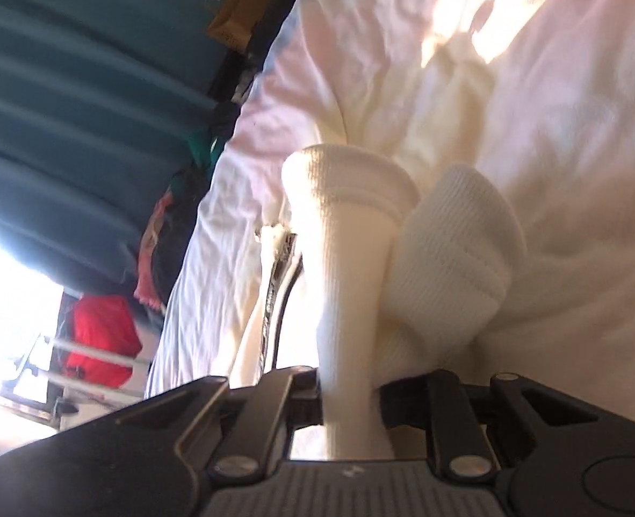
> Work out how far the spot at (517, 60) is from the camera's viewpoint. (Unit: metres) Roughly is fine.
0.19m.
> Which of these two is further from the camera: the spot at (318, 69), the spot at (250, 41)?
The spot at (250, 41).
> What's the 3D distance the spot at (226, 93) to the spot at (227, 167) (metres)? Roughly is fine.
1.17m.
> How much distance separates the camera from the spot at (149, 145) (metres)? Roughly is fine.
1.49m.
> What's the z-distance of the spot at (227, 167) from the camera (metres)? Roughly is fine.
0.57m.
